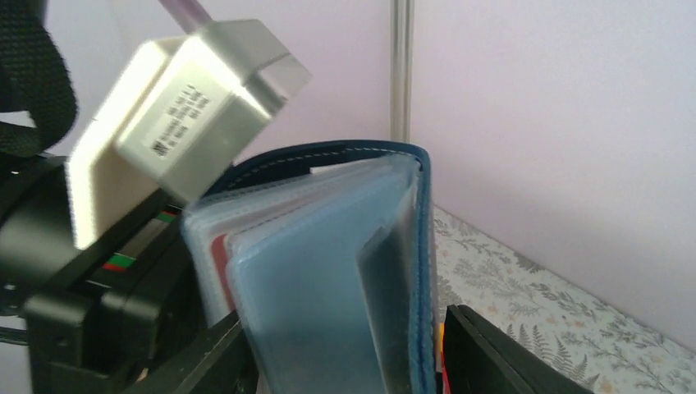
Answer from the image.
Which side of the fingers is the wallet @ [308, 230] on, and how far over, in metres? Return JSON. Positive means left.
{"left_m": 0.011}
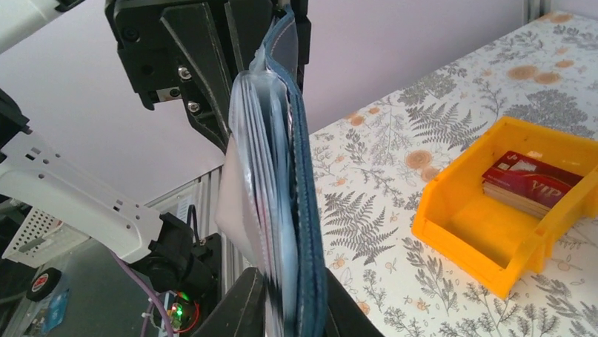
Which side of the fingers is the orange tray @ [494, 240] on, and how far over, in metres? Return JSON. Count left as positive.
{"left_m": -0.240}
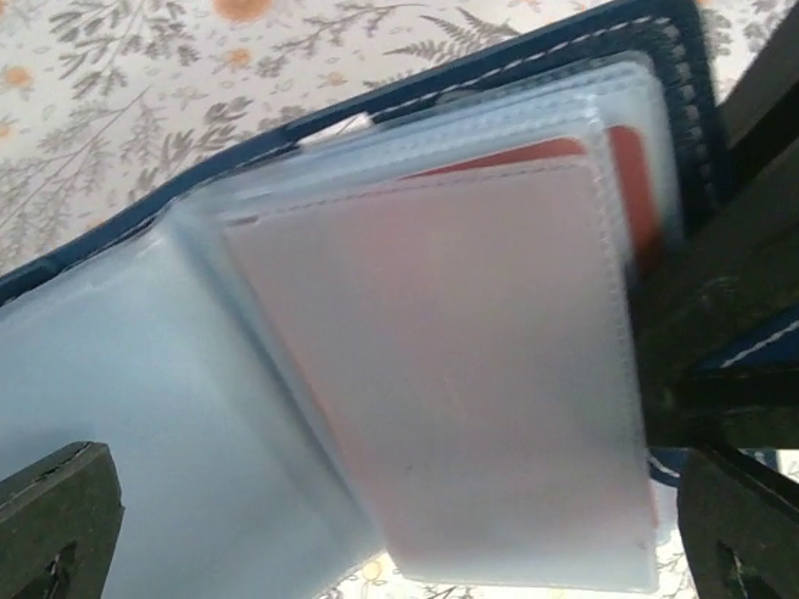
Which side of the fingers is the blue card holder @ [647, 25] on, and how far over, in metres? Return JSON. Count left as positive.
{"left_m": -0.030}
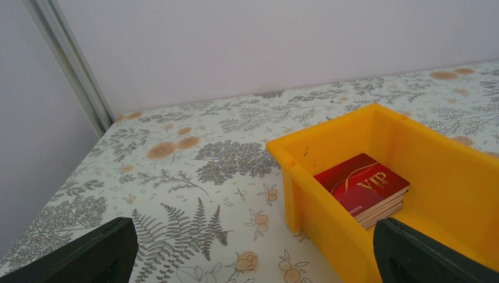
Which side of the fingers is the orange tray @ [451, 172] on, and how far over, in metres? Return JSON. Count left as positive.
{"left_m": -0.145}
